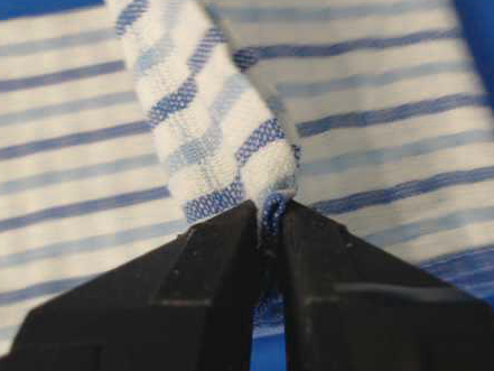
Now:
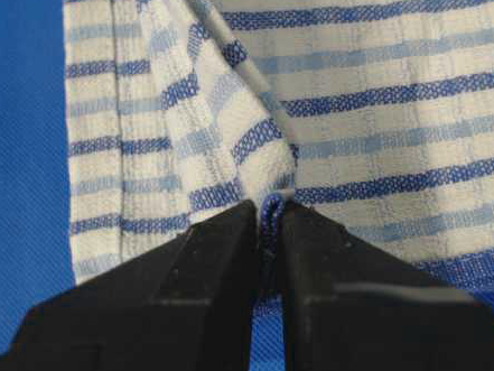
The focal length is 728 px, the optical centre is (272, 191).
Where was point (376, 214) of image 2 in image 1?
hidden
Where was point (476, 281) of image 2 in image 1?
hidden
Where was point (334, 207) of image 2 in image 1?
hidden
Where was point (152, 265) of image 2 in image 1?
on the gripper
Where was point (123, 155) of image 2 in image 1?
out of view
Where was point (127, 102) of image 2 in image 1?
out of view
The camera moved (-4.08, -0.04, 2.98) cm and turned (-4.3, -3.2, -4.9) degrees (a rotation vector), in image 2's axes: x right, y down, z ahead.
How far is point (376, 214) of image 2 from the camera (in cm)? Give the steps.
Same point in image 1: hidden, so can't triangulate
Depth by eye ≈ 21.2 cm
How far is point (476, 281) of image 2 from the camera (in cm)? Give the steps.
Same point in image 1: hidden, so can't triangulate
Depth by eye ≈ 20.5 cm
